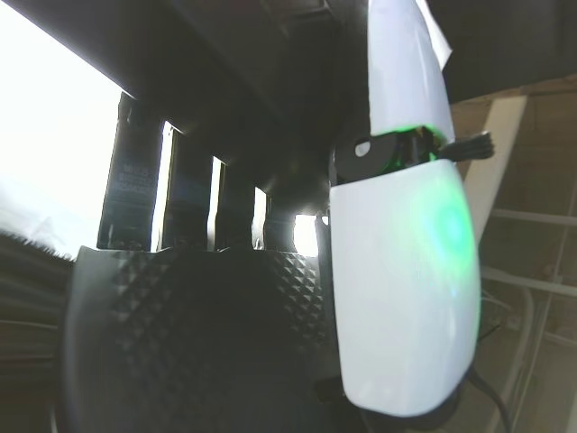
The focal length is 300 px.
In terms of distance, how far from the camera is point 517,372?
5.807ft

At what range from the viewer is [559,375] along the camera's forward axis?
5.550 feet

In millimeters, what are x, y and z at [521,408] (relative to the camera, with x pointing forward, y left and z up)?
(1687, -1297, -986)

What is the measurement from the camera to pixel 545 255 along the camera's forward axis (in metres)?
1.864

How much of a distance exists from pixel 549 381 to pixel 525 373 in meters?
0.125

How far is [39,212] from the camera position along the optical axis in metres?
0.309

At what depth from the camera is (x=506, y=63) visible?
798 millimetres

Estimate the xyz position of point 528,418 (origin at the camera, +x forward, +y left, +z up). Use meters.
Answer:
(1.657, -1.320, -1.029)

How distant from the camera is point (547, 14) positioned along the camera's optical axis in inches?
26.75

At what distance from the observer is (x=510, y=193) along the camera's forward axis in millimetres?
2019

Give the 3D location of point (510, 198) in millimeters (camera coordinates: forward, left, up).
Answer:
(2009, -1445, 267)

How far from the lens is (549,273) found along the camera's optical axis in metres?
1.836

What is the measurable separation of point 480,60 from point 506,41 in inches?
2.69

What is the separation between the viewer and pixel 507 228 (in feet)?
6.471
